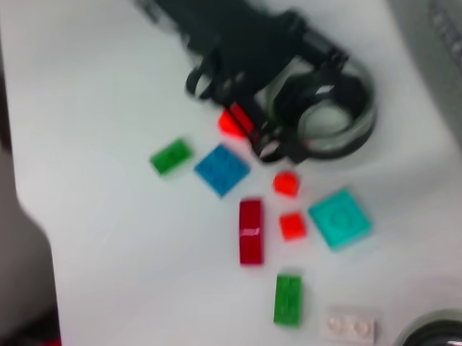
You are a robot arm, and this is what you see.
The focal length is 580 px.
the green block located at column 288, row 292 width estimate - 1.7 centimeters
